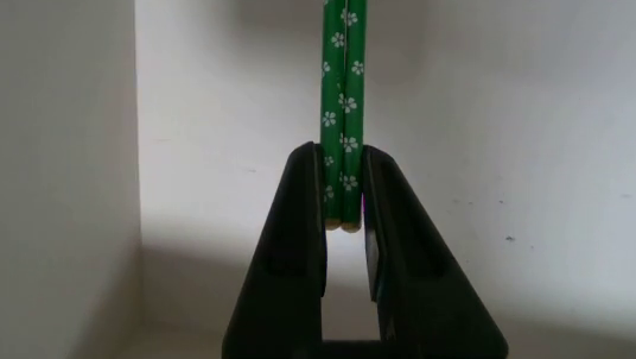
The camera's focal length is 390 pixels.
What's the z-distance of the spot at [170, 57] from the camera? A rough figure will do. Reply in plain English. From the look of it, the spot at [170, 57] is 20 centimetres from the camera.
What's the z-distance of the spot at [619, 60] from the camera? A rough figure will do. Reply in plain English. From the look of it, the spot at [619, 60] is 17 centimetres from the camera.
What's the z-distance of the spot at [462, 235] from the camera? A rough figure will do. Reply in plain English. From the look of it, the spot at [462, 235] is 23 centimetres from the camera.
What's the z-distance of the spot at [128, 302] from the camera? A rough figure will do. Reply in plain English. From the look of it, the spot at [128, 302] is 25 centimetres from the camera.
What's the z-distance of the spot at [621, 36] from the camera? A rough figure will do. Reply in plain English. From the look of it, the spot at [621, 36] is 17 centimetres from the camera.
